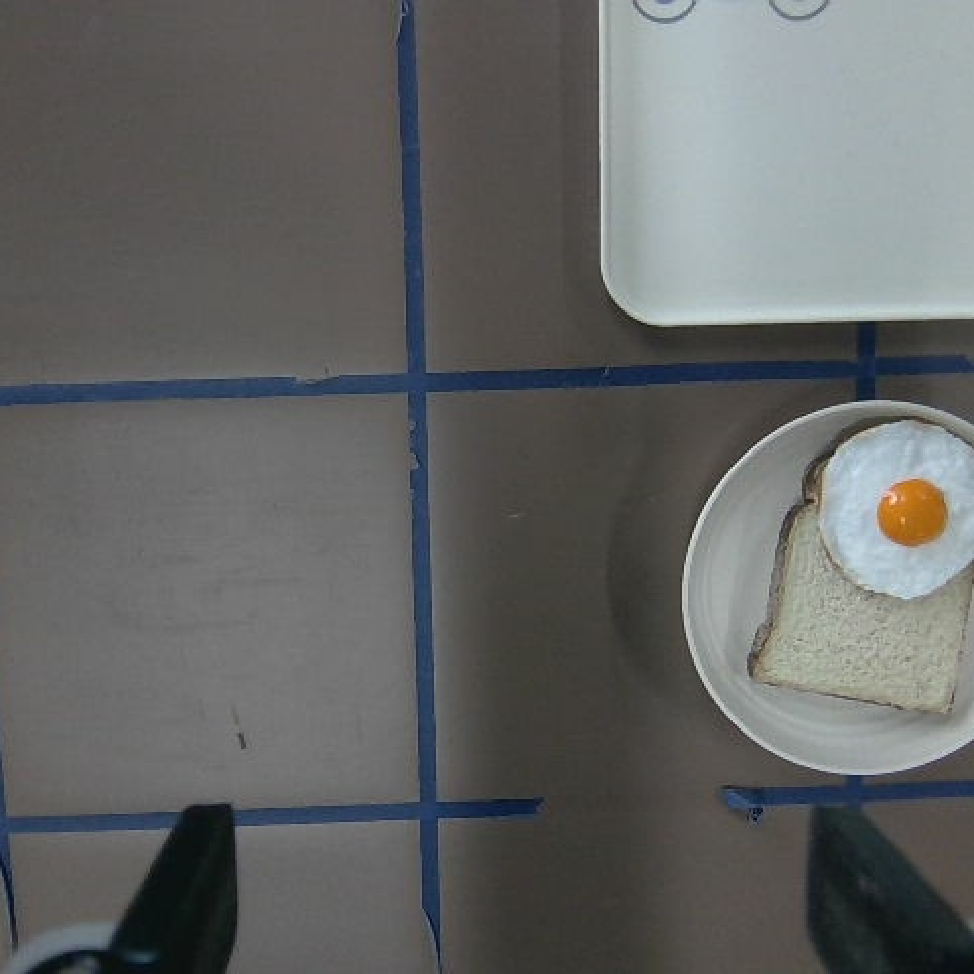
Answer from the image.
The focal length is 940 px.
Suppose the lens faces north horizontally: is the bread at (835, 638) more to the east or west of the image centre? East
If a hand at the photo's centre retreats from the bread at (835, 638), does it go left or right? Left
